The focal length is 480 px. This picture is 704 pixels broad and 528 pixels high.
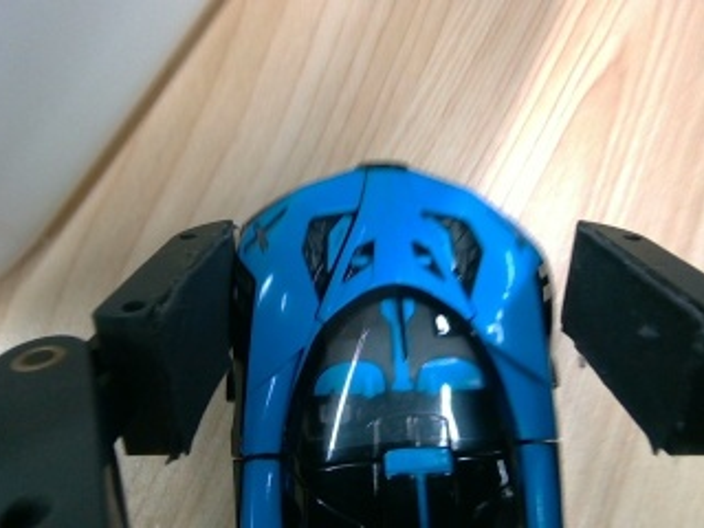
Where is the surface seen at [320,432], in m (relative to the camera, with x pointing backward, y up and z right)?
(-0.081, -0.028, -0.005)

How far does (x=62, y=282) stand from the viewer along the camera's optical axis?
4.50 inches

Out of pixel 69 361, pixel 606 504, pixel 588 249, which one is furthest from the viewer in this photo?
pixel 606 504

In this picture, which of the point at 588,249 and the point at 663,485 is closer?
the point at 588,249

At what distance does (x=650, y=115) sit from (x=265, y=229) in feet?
0.40

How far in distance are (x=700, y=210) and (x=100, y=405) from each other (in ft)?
0.51

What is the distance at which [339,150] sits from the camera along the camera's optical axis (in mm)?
127

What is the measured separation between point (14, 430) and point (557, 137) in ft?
0.45

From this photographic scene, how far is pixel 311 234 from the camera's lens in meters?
0.09

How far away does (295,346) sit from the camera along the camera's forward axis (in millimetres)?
84

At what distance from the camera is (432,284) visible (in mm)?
84

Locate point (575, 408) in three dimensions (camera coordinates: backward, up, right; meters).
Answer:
(-0.118, -0.036, 0.057)

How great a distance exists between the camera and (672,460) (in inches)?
4.64

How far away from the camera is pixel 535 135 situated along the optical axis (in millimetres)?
132

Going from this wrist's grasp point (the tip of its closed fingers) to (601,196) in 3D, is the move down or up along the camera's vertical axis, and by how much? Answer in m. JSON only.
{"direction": "up", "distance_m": 0.025}

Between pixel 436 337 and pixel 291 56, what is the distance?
0.09 meters

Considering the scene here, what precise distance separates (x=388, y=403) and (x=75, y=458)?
0.150ft

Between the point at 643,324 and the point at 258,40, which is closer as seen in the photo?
the point at 643,324

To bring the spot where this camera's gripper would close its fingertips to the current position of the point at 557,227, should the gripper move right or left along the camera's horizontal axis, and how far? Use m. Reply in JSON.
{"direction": "right", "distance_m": 0.042}

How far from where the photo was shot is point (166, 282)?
0.08 metres

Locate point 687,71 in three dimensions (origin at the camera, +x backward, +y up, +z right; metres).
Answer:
(-0.142, 0.059, 0.103)

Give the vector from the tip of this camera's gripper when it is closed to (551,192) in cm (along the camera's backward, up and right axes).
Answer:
(-1.7, 2.6, 4.1)

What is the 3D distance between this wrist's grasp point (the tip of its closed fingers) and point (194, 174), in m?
0.06

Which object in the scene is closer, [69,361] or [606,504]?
[69,361]

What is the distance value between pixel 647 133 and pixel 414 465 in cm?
12.0

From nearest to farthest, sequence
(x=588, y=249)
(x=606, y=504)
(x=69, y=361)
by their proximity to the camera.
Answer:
(x=69, y=361)
(x=588, y=249)
(x=606, y=504)

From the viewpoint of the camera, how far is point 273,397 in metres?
0.08
